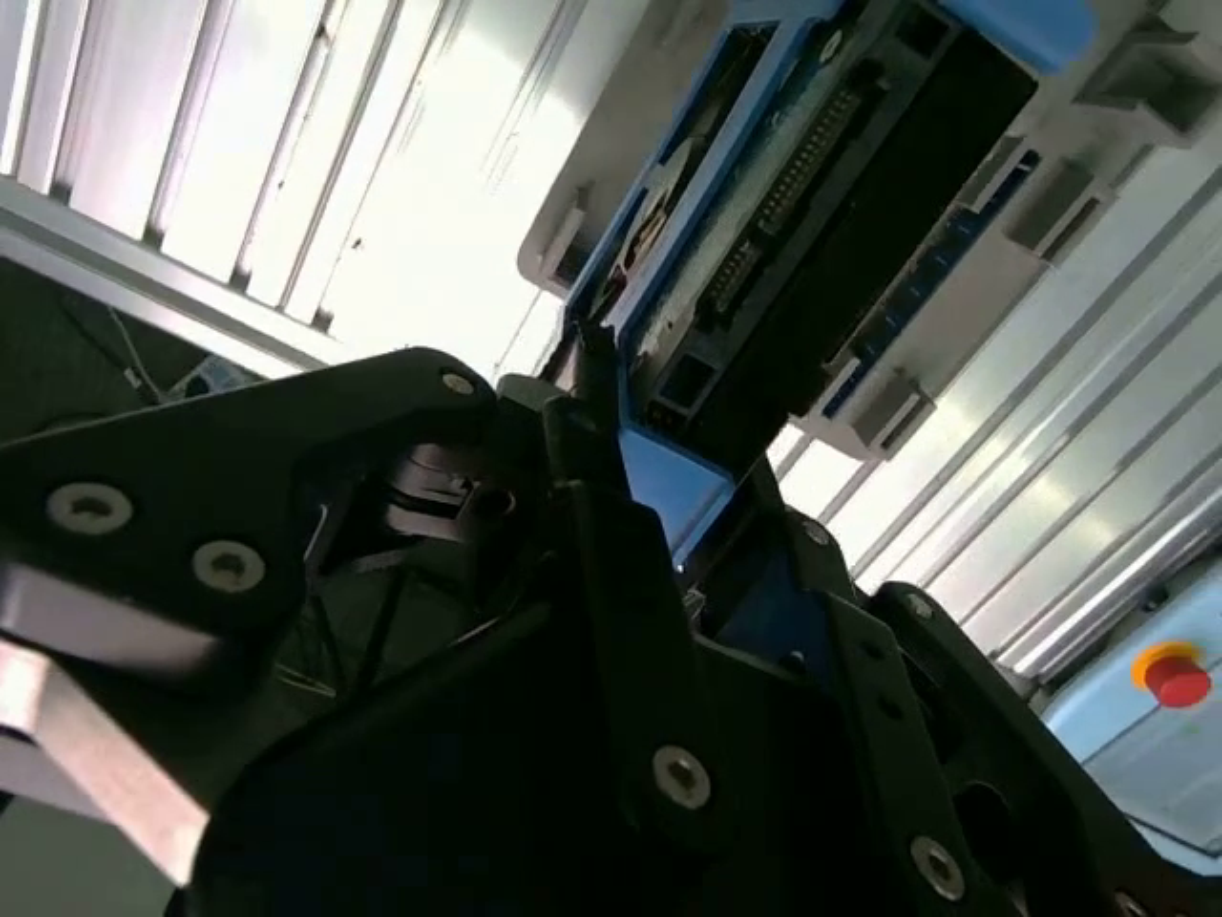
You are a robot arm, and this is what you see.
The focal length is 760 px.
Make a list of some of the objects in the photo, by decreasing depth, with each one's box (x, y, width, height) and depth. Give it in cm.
1. red emergency stop button: [1132, 642, 80, 67], 41.2 cm
2. blue electronic module: [567, 0, 527, 560], 10.6 cm

